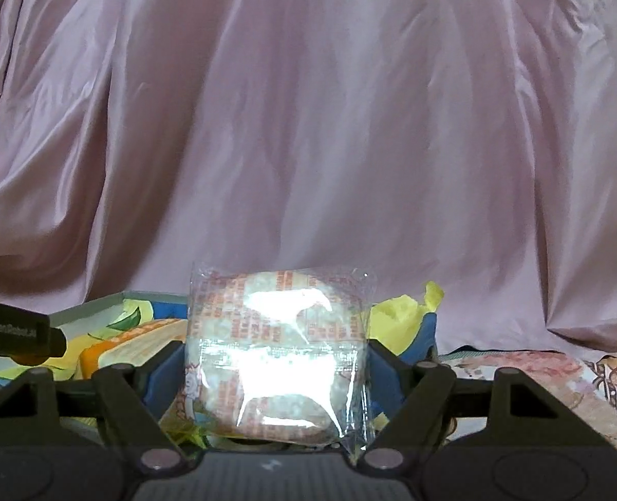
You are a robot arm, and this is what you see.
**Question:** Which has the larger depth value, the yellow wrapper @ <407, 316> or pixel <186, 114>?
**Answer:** pixel <186, 114>

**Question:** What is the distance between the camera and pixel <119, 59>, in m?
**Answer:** about 0.365 meters

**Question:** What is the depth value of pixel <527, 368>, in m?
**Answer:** about 0.234 meters

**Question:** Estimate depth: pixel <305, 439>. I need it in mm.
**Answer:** about 114 millimeters

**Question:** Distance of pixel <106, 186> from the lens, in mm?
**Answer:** about 383 millimeters

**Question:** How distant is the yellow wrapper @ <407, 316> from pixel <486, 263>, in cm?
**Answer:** about 20.5 centimeters

